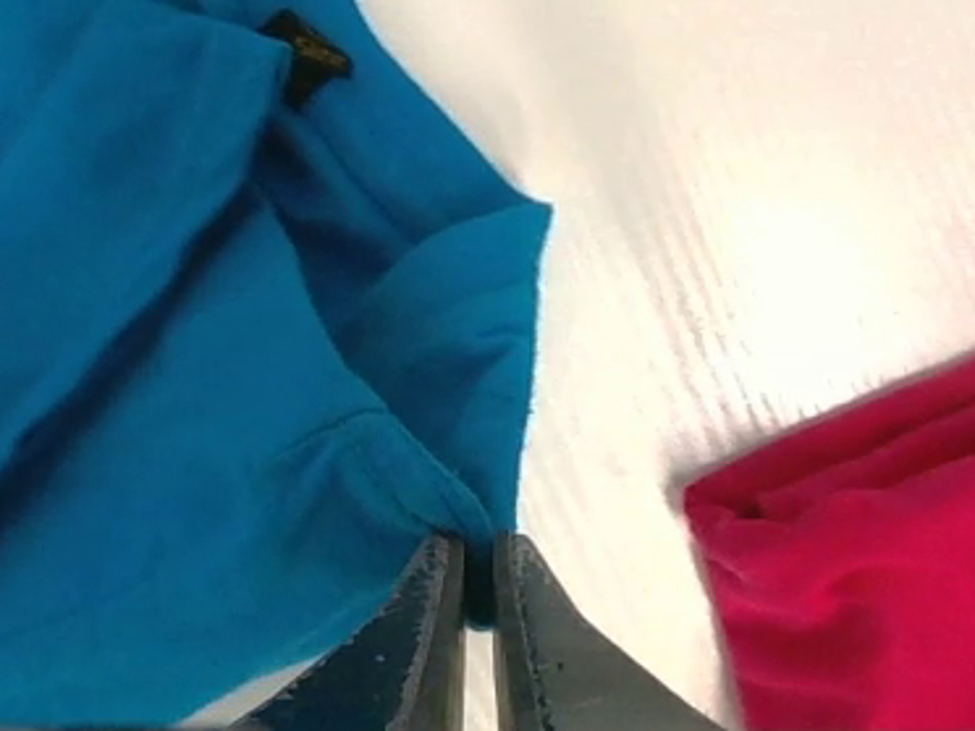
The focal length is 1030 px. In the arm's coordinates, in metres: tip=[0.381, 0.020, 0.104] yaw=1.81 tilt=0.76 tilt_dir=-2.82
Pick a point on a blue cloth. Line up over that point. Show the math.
Blue cloth: at (74, 368)
Going straight down, the gripper lands at: (499, 501)
Offset right in the image ≈ -0.091 m
Offset up in the image ≈ 0.024 m
Image right, in the arm's axes = (cos(yaw), sin(yaw)) = (cos(1.81), sin(1.81)) = (-0.237, 0.972)
Image up, in the arm's axes = (-sin(yaw), cos(yaw)) = (-0.972, -0.237)
Move = offset right * image right + offset up * image up = -0.091 * (-0.237, 0.972) + 0.024 * (-0.972, -0.237) = (-0.002, -0.094) m
Goal = tip + move = (0.381, 0.020) + (-0.002, -0.094) = (0.379, -0.074) m
Length of the move = sqrt((-0.002)^2 + (-0.094)^2) = 0.094 m
Lined up before moving (within 0.02 m)? 0.094 >= 0.02, so no
